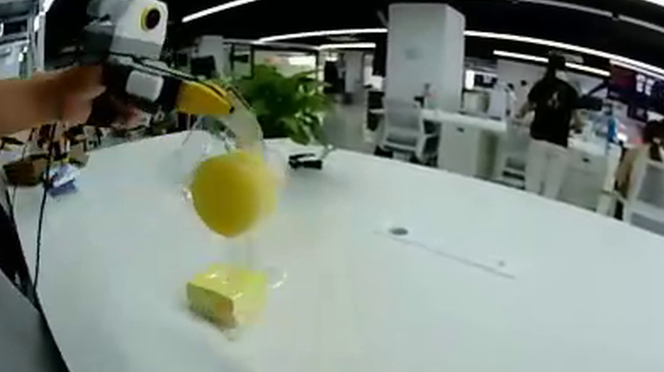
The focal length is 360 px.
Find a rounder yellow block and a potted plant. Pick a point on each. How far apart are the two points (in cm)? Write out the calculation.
Rounder yellow block: at (233, 187), depth: about 28.1 cm
Potted plant: at (289, 106), depth: about 86.4 cm
Difference across the image: about 29.0 cm
Depth difference = 86.4 - 28.1 = 58.3 cm
Straight-line distance = sqrt(difference across the image^2 + depth difference^2) = sqrt(29.0^2 + 58.3^2) = 65.1 cm
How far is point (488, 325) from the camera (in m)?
0.427
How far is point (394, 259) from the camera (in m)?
0.598
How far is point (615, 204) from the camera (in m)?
1.970
